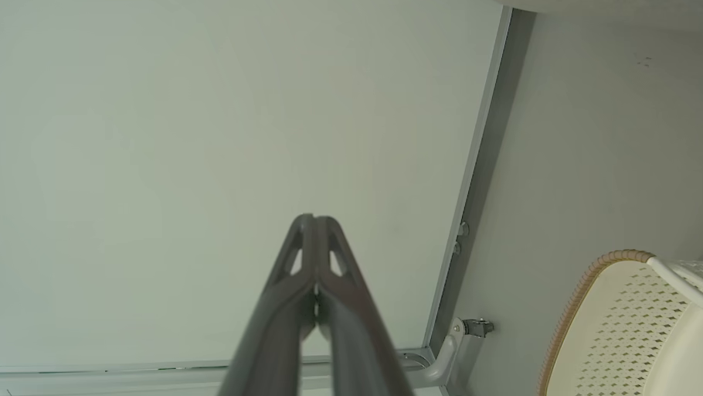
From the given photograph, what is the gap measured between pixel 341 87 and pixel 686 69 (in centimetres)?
48.2

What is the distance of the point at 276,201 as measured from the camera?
2.646 ft

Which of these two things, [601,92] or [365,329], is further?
[601,92]

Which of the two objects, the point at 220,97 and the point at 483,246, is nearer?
the point at 220,97

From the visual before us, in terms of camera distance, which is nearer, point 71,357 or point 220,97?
point 220,97

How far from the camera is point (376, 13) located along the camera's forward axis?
26.34 inches

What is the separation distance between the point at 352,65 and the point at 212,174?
1.151 ft

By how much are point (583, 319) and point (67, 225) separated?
0.92 meters

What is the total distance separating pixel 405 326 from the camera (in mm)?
1052

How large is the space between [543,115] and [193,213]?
70.9 cm

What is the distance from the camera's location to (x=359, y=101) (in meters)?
0.74

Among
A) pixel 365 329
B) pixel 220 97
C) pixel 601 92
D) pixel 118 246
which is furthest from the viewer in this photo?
pixel 118 246

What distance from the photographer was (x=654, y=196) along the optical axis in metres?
0.53

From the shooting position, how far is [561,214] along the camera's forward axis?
2.262 feet

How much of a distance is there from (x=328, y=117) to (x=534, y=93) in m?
0.38

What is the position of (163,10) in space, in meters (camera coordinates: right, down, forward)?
(-0.318, -0.320, 0.601)

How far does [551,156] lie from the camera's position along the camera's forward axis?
27.99 inches

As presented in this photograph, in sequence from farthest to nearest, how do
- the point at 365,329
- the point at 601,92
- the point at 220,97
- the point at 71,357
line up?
1. the point at 71,357
2. the point at 220,97
3. the point at 601,92
4. the point at 365,329

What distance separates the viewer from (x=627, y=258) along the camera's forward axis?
0.40 metres

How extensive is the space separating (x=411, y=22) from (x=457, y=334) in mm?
679

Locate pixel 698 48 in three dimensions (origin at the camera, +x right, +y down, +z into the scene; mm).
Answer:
(398, -172, 467)

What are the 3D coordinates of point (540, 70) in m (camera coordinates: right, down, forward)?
(0.341, -0.232, 0.728)

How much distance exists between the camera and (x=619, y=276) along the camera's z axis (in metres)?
0.43
